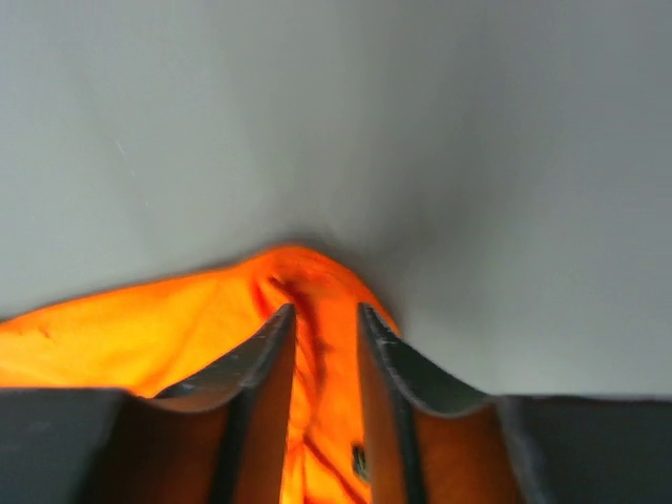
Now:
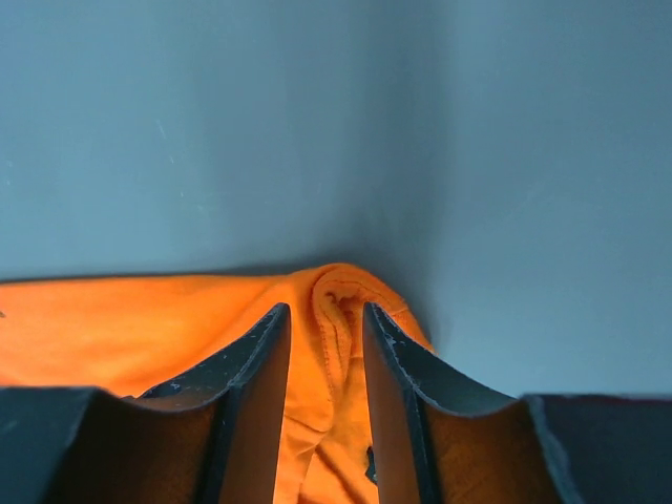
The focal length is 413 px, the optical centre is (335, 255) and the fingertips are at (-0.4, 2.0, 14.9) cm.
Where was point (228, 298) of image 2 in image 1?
[193, 298]
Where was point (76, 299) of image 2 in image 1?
[92, 314]
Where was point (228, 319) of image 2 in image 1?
[195, 318]
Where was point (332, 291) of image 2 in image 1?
[276, 276]
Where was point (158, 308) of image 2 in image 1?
[147, 313]
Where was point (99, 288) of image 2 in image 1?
[106, 300]
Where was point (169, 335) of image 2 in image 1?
[158, 339]
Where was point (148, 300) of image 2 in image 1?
[140, 307]
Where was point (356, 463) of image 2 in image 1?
[344, 455]
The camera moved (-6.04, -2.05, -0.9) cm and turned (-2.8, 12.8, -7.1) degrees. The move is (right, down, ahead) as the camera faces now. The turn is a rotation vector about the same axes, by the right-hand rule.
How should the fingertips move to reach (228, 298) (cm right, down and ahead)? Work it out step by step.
Match in image 1: (193, 298)
Lens distortion: small
Without the rotation = (193, 298) rotated by (2.8, -12.8, 7.1) degrees = (76, 255)
Parallax in x = 76 - 228 = -152 px
Pixels from centre = 76 - 335 = -259 px
Depth = (focal length * move right - pixels from centre * move ahead) / parallax = (413 * (-6.04) - (-259) * (-0.9)) / (-152) = (-2494.52 - 233.1) / (-152) = -2727.62 / (-152) = 17.9 cm
Right of the camera = (x - centre x) * depth / focal length = (228 - 335) * 17.9 / 413 = -4.6 cm
Down from the camera = (y - centre y) * depth / focal length = (298 - 255) * 17.9 / 413 = 1.9 cm
From the fingertips = (right, down, depth) - fingertips = (-4.6, 1.9, 17.9) - (-0.4, 2.0, 14.9) = (-4.2, -0.1, 3.0) cm
Between the fingers? no
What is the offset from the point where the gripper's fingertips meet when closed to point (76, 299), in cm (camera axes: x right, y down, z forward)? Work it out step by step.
Match in image 1: (92, 314)
Lens distortion: small
Without the rotation = (92, 314) rotated by (2.8, -12.8, 7.1) degrees = (-58, 260)
Parallax in x = -58 - 76 = -134 px
Pixels from centre = -58 - 335 = -393 px
Depth = (focal length * move right - pixels from centre * move ahead) / parallax = (413 * (-6.04) - (-393) * (-0.9)) / (-134) = (-2494.52 - 353.7) / (-134) = -2848.22 / (-134) = 21.3 cm
Right of the camera ≈ -13.6 cm
Down from the camera ≈ 2.3 cm
From the fingertips = (right, down, depth) - fingertips = (-13.6, 2.3, 21.3) - (-0.4, 2.0, 14.9) = (-13.2, 0.3, 6.4) cm
Between the fingers? no
